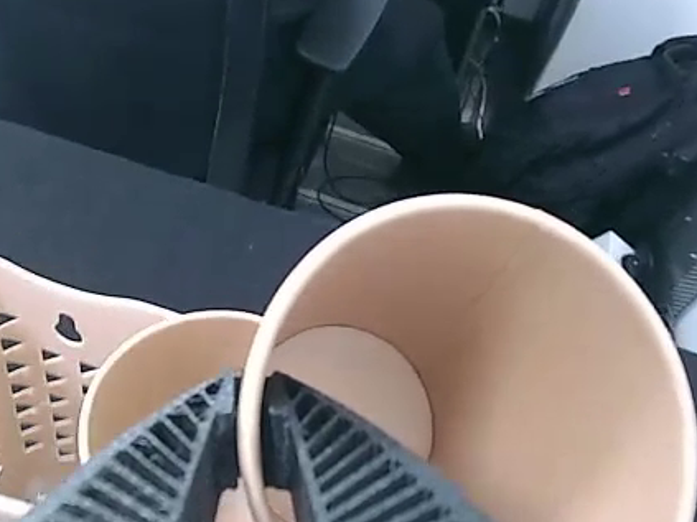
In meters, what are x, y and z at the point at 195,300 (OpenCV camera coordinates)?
(-0.088, 0.023, 0.425)

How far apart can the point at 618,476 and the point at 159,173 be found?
15.16 inches

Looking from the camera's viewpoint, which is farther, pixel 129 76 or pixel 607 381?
pixel 129 76

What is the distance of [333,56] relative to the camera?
2.249ft

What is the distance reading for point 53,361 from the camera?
0.966 feet

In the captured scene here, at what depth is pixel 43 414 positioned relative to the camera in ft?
1.05

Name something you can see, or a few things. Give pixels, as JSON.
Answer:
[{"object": "paper cup", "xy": [509, 368]}]

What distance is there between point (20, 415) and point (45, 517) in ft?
0.83

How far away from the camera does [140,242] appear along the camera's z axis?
441 millimetres

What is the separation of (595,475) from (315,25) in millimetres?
620

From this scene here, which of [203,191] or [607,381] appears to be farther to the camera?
[203,191]

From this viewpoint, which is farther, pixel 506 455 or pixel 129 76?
pixel 129 76

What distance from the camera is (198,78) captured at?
701 millimetres

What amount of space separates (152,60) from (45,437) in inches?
18.02

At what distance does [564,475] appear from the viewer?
0.535 ft

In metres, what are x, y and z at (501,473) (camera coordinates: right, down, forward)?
(0.036, 0.050, 0.178)

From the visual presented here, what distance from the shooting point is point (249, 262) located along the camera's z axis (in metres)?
0.45

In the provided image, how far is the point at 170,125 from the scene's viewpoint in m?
0.74
